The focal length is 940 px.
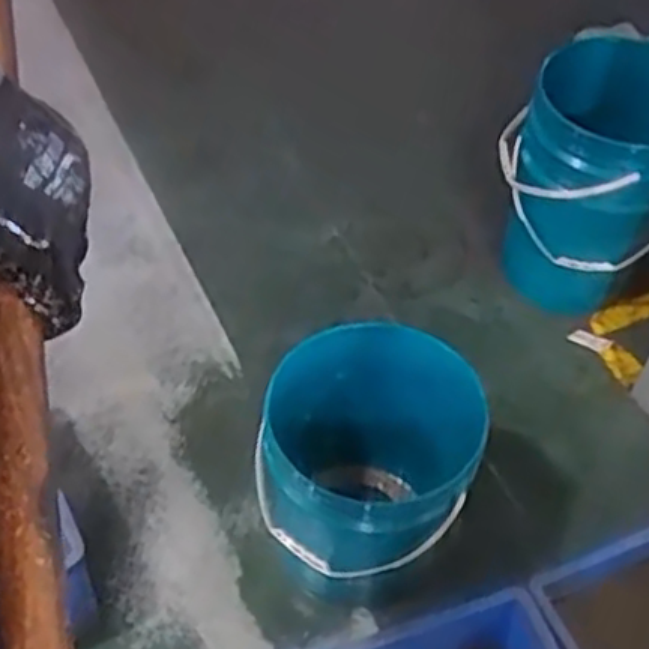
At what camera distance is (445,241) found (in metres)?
1.88

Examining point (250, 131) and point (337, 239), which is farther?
point (250, 131)

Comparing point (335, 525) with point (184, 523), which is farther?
point (184, 523)

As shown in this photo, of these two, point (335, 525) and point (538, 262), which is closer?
point (335, 525)

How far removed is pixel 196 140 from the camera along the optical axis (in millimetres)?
2154

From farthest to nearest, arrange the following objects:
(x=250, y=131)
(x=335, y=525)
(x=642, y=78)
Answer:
(x=250, y=131) → (x=642, y=78) → (x=335, y=525)

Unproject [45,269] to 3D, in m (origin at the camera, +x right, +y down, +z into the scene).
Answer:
(-0.130, -0.026, 0.439)

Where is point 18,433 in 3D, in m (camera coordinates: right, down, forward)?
(-0.139, 0.050, 0.425)

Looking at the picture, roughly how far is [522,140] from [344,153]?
452 millimetres

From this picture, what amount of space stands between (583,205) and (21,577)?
136.2cm

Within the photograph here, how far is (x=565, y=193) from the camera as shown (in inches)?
63.42

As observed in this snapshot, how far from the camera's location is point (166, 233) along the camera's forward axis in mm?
1918

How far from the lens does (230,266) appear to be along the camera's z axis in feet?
6.43

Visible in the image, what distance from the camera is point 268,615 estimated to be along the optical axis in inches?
57.13

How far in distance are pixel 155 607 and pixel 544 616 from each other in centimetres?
58.2

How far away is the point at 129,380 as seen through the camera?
1.66 metres

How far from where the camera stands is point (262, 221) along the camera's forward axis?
1994mm

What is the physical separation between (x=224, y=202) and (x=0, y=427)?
5.442 feet

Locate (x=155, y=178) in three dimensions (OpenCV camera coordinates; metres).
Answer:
(-0.375, -0.324, 2.103)

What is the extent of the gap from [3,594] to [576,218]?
138.4 cm

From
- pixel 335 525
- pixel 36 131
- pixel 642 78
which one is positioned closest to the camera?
pixel 36 131

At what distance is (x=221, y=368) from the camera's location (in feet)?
5.71

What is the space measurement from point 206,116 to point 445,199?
649mm
